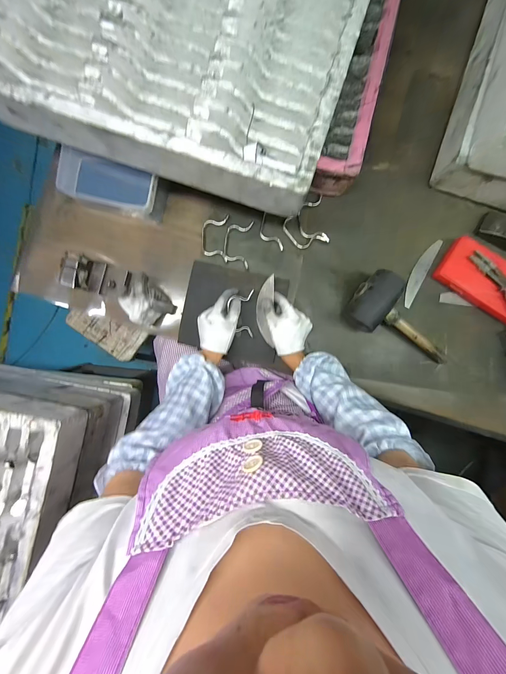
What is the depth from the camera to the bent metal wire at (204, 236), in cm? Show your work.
Edges: (228, 214), (221, 258)
Actual size parallel to the image plane ≈ 9.2 cm
Size in the image = √((228 - 221)² + (258 - 214)²) = 45 px
Focal length ≈ 270 px
Distance from the camera = focal length · actual size / size in the image = 270 · 9.2 / 45 = 55.2 cm
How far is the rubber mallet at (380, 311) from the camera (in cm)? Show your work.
Edges: (343, 314), (443, 356)
Actual size parallel to the image plane ≈ 22.4 cm
Size in the image = √((443 - 343)² + (356 - 314)²) = 108 px
Distance from the camera = focal length · actual size / size in the image = 270 · 22.4 / 108 = 56.0 cm
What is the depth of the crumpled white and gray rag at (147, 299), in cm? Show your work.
Edges: (127, 273), (161, 321)
Actual size parallel to the image plane ≈ 11.9 cm
Size in the image = √((161 - 127)² + (321 - 273)²) = 59 px
Distance from the camera = focal length · actual size / size in the image = 270 · 11.9 / 59 = 54.5 cm
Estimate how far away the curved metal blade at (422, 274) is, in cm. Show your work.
Edges: (439, 239), (404, 307)
Actual size parallel to the image plane ≈ 16.2 cm
Size in the image = √((439 - 404)² + (307 - 239)²) = 76 px
Distance from the camera = focal length · actual size / size in the image = 270 · 16.2 / 76 = 57.6 cm
